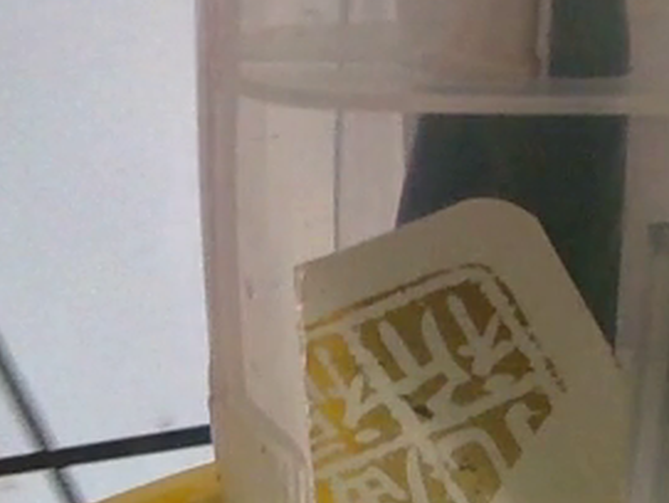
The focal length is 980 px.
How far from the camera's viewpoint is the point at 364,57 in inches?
2.69

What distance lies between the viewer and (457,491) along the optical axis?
74mm

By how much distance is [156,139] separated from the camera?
15.7cm

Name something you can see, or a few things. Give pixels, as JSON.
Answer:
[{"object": "clear case", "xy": [524, 40]}]

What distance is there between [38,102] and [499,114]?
0.114 metres

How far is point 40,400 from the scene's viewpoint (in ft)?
0.631

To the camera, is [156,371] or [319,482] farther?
[156,371]

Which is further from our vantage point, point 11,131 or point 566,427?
point 11,131

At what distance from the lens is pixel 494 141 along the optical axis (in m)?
0.066

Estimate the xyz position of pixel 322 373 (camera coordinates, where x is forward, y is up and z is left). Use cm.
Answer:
(7.4, -0.9, 0.1)

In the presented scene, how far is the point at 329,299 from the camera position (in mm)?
71

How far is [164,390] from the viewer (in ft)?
0.589

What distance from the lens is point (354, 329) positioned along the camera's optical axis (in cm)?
7.2

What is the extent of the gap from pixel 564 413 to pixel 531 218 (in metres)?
0.015

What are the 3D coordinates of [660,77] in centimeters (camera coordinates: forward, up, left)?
(6.4, 1.2, -2.2)

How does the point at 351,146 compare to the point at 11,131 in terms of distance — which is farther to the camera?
the point at 11,131
